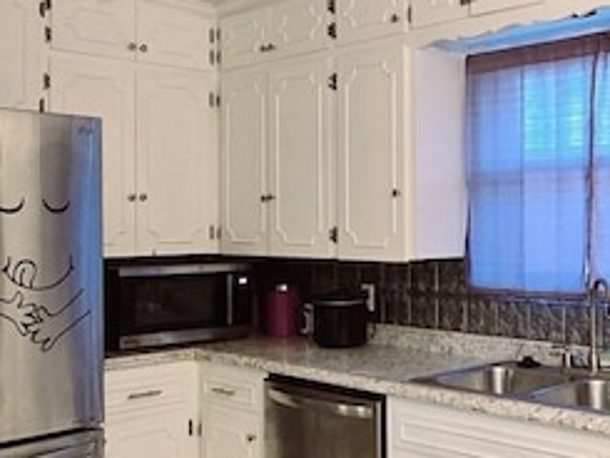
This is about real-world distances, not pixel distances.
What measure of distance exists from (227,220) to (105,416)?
1150mm

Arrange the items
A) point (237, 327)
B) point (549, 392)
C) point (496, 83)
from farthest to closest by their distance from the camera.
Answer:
point (237, 327) > point (496, 83) > point (549, 392)

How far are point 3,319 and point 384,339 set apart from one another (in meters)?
1.57

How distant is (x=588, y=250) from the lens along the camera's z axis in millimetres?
2873

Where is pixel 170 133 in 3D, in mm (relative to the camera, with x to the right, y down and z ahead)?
(-604, -437, 3983)

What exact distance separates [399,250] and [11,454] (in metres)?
1.53

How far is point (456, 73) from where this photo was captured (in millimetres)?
3292

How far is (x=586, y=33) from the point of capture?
2.87 m

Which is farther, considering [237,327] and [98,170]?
[237,327]

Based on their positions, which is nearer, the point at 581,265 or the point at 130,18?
the point at 581,265

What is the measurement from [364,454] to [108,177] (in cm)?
176

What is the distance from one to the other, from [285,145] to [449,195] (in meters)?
0.81

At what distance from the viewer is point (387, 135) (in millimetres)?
3235

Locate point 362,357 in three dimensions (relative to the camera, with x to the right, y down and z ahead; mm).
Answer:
(235, 512, 3268)

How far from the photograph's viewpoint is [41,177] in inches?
115

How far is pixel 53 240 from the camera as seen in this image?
9.66ft

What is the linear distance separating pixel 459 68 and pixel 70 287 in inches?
66.3

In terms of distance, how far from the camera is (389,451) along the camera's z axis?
2736 mm

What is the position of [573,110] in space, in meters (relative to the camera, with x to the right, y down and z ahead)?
(0.98, -0.43, 2.94)

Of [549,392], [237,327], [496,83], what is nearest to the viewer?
[549,392]

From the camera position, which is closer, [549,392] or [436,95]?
[549,392]

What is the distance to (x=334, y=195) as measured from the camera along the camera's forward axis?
3.46 metres

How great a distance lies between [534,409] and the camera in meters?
2.27
